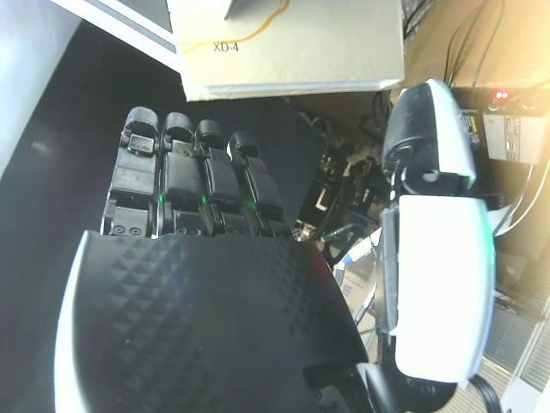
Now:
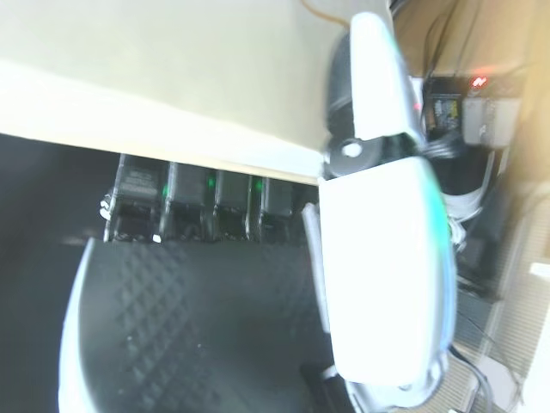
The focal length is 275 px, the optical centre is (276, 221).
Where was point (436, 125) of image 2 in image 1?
hidden
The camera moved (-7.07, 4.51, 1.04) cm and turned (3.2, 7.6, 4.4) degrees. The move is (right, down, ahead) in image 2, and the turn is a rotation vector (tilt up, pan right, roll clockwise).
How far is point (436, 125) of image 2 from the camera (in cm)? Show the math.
Match in image 1: hidden, so can't triangulate
Estimated depth: about 57.9 cm
